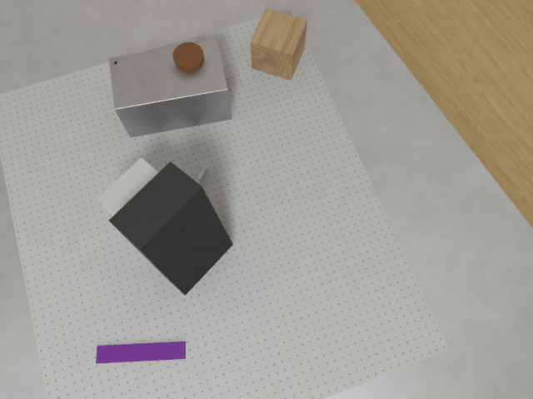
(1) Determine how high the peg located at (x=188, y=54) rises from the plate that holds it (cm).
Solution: 1 centimeter
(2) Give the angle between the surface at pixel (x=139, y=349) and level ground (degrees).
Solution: 0 deg
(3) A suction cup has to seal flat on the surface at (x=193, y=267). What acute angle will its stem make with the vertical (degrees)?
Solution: 79 deg
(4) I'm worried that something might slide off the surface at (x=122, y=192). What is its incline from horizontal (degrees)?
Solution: 0 deg
